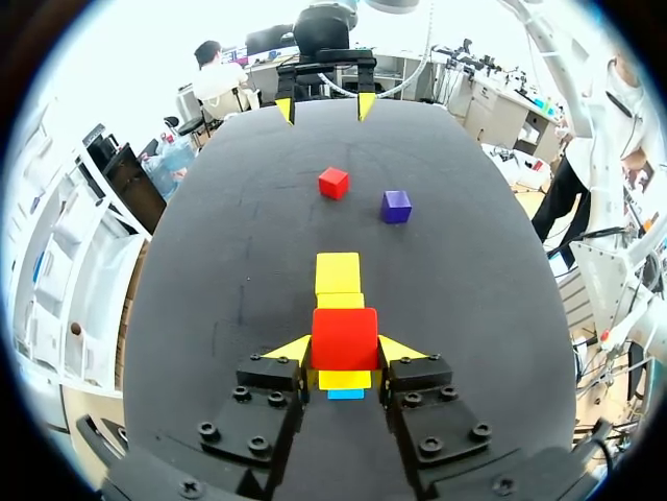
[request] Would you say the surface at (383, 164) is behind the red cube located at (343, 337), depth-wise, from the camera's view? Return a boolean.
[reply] true
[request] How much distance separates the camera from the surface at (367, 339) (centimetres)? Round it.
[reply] 10 centimetres
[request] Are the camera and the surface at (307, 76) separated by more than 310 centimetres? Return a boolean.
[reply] false
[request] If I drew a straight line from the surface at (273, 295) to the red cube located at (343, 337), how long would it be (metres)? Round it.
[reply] 0.16 metres
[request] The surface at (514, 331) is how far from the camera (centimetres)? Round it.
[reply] 20 centimetres
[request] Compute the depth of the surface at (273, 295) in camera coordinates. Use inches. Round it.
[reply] 9 inches
